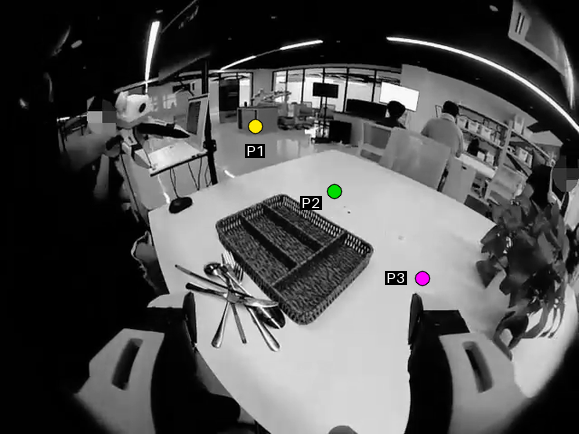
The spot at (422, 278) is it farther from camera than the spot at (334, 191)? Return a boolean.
False

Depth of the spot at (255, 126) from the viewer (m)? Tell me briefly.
4.774 m or so.

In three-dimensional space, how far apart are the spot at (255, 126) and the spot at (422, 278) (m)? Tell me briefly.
approx 5.263 m

